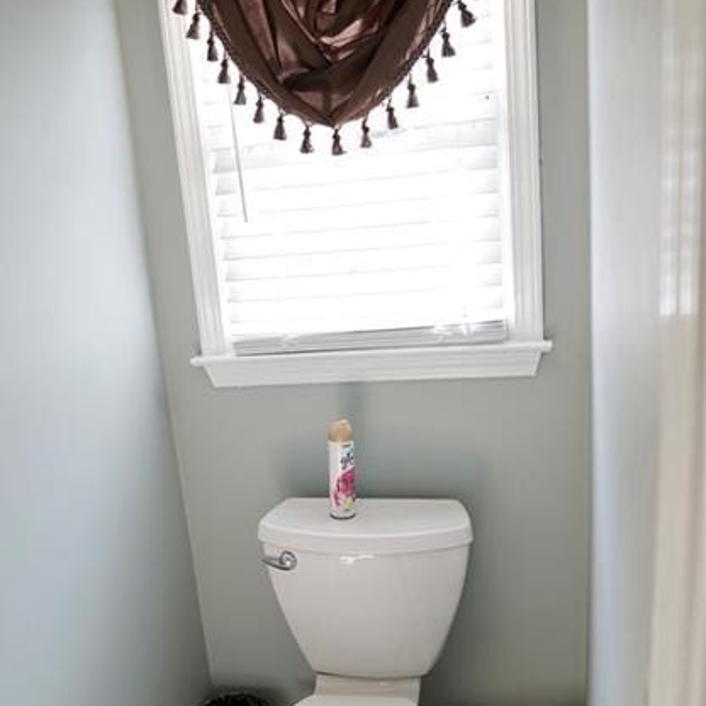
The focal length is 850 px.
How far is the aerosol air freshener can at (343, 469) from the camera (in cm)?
177.1
